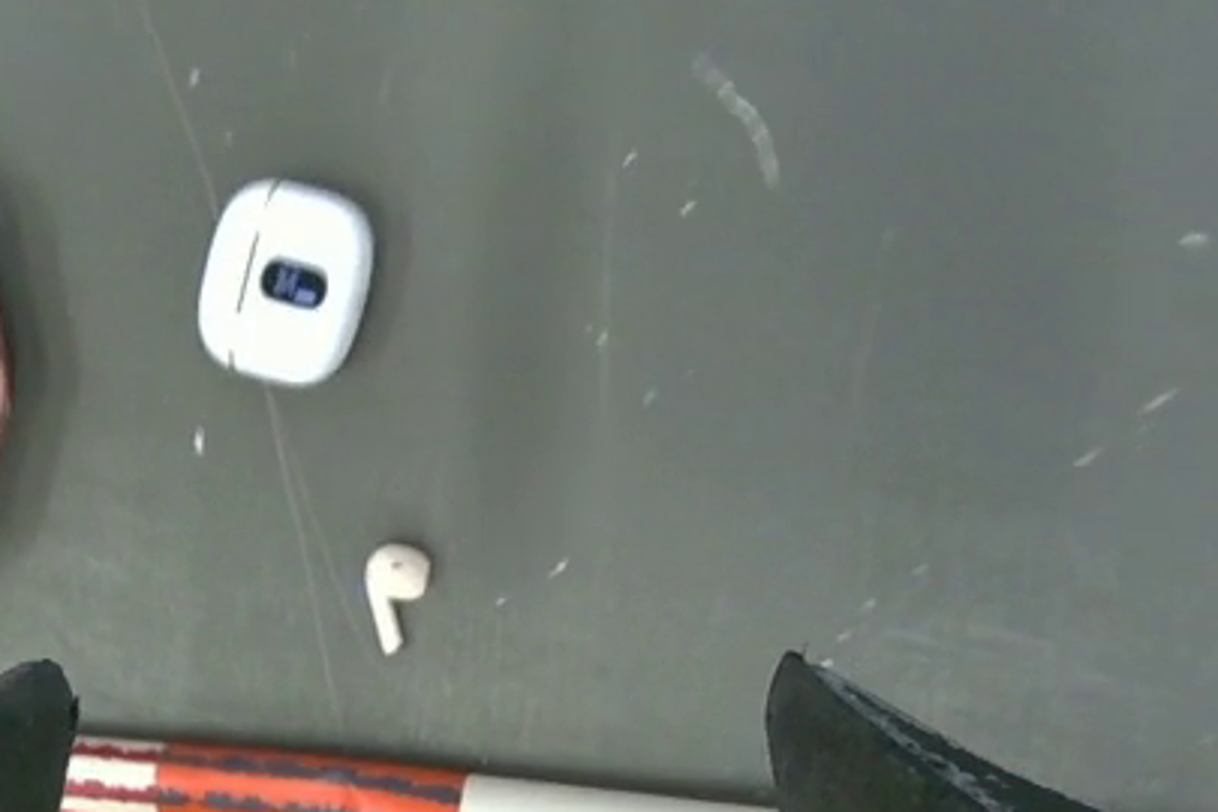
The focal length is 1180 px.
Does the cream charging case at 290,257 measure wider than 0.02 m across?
yep
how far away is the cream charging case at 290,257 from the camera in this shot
32.1 cm or so.
